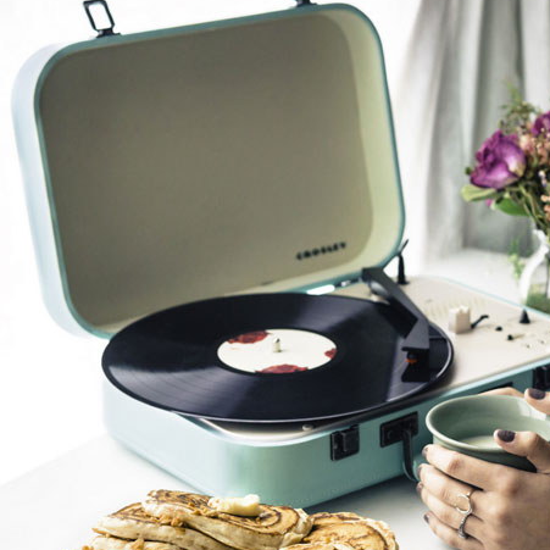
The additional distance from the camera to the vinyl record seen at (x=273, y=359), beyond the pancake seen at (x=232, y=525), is 0.2 m.
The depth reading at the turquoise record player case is 1.4 m.
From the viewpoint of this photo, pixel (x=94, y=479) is 1.2 m away.
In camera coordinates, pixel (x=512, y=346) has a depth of 1.2 m.
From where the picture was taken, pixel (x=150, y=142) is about 1.3 m away.
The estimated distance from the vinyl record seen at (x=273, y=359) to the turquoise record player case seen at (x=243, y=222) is 0.2 m.
